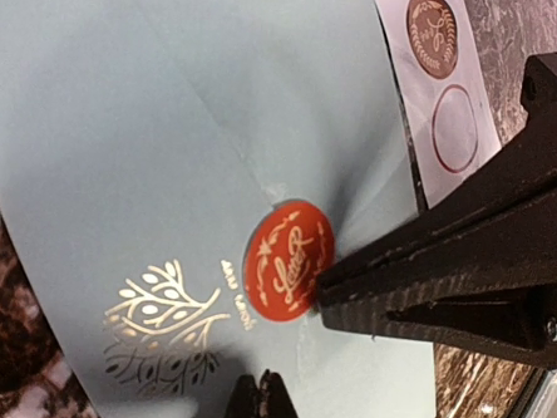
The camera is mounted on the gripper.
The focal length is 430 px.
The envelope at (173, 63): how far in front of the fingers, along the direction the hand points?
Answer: 0.9 inches
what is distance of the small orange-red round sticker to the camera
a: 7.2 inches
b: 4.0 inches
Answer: b
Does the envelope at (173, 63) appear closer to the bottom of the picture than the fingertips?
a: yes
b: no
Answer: b
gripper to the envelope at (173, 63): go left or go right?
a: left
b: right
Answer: a
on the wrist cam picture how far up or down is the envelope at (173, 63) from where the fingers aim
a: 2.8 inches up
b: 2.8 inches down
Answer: a
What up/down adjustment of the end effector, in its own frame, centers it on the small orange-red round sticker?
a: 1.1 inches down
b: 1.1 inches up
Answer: b
